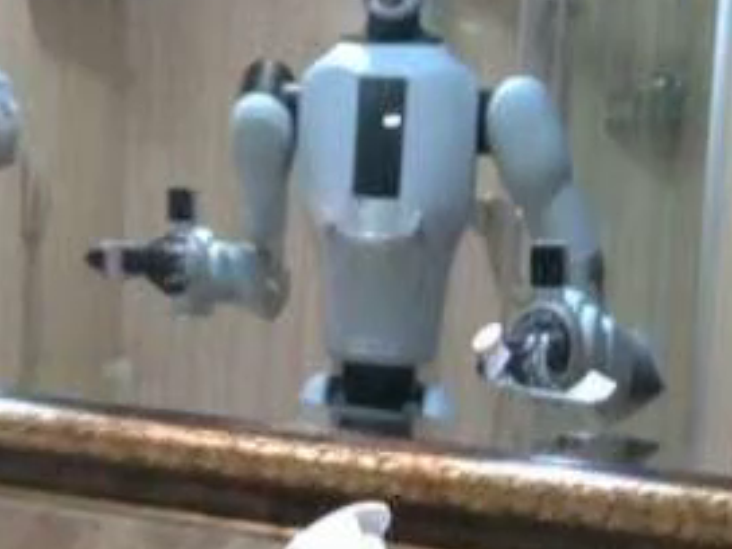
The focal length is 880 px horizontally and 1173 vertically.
> Could you check which is nearer to the camera, the spot at (722,39) or the spot at (106,114)? Answer in a sentence.
The spot at (722,39) is in front.
> Farther one, the spot at (39,469) or the spot at (413,246)? Answer in a sentence.
That's the spot at (413,246).
> The spot at (386,141) or the spot at (189,485): which one is nearer the camera? Tell me briefly.
The spot at (189,485), by the look of it.
> In the actual world, the spot at (189,485) is how far from the spot at (456,154)? No need to be exact. Tell me briefly.
About 3 feet apart.
> Length of the straight line joining the spot at (386,141) and the spot at (106,114)? No need to be exact. Tell me briefly.
Around 7 feet, point to point.
> Can you tell how far the spot at (456,154) is from the camera? No need to be exact. Answer in a sentence.
That's 4 feet.
> Taking depth into account, what's the distance between the spot at (722,39) and the spot at (39,469)? No need to be exact. Answer in a sentence.
That's roughly 5 feet.
